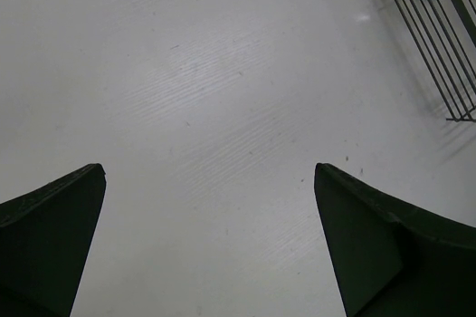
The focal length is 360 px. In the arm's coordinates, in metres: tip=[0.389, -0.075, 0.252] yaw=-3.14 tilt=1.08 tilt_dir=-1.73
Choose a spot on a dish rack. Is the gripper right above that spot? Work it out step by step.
Dish rack: pixel (462, 14)
Where the gripper would land: (152, 183)
Gap right in the image: about 0.328 m
Gap up in the image: about 0.183 m
Image right, in the arm's axes = (cos(yaw), sin(yaw)) = (cos(-3.14), sin(-3.14)) = (-1.000, -0.002)
Image up, in the arm's axes = (-sin(yaw), cos(yaw)) = (0.002, -1.000)
Move = gap right * image right + gap up * image up = 0.328 * (-1.000, -0.002) + 0.183 * (0.002, -1.000) = (-0.328, -0.184) m
Goal = tip + move = (0.389, -0.075) + (-0.328, -0.184) = (0.061, -0.259) m
Distance to move = sqrt((-0.328)^2 + (-0.184)^2) = 0.376 m
Lined up (within 0.02 m)? 0.376 >= 0.02, so no
